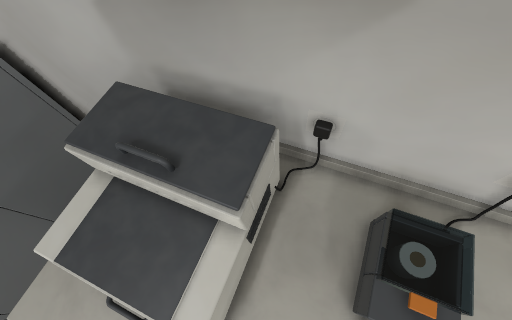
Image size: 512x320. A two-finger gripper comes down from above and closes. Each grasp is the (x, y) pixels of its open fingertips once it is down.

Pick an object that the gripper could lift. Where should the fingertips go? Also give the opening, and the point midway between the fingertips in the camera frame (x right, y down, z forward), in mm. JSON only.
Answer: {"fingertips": [[140, 166], [151, 150]], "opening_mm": 33, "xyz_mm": [-187, -3, 401]}

